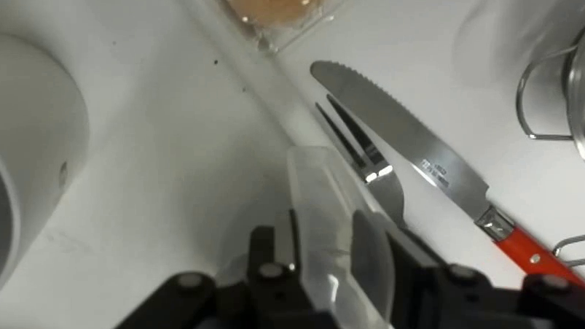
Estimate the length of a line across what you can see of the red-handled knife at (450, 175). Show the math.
True size: about 1.7 cm
Endpoints: (439, 188), (464, 160)
Size in pixels = sqrt((464 - 439)^2 + (188 - 160)^2) = 38 px
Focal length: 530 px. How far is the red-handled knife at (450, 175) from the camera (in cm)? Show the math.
Depth = focal length * true size / size in pixels = 530 * 1.7 / 38 = 23.7 cm
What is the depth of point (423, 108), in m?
0.239
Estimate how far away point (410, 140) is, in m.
0.244
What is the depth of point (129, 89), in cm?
23.4
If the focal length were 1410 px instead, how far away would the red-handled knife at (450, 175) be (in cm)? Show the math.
Depth = focal length * true size / size in pixels = 1410 * 1.7 / 38 = 63.1 cm
